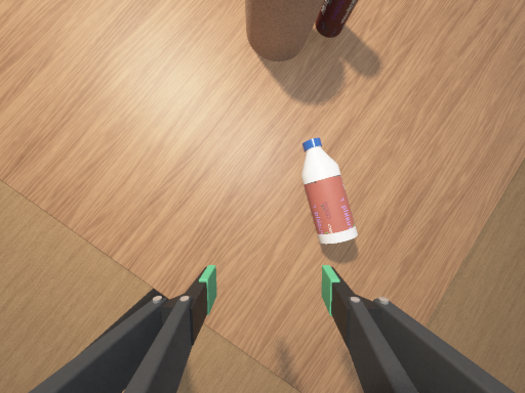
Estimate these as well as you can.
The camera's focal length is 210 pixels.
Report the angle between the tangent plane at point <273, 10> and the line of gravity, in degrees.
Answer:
Roughly 1°
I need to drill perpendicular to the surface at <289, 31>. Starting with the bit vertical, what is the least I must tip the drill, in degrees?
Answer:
Roughly 88°
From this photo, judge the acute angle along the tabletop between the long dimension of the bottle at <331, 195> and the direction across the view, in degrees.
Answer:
Roughly 75°
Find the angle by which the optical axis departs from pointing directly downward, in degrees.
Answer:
Roughly 7°
